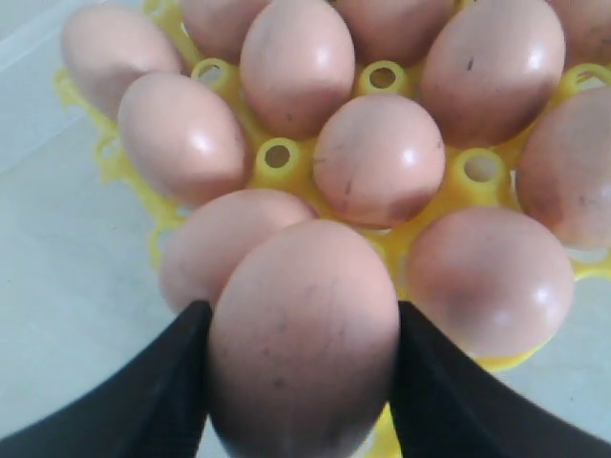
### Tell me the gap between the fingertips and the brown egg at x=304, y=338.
0.034 m

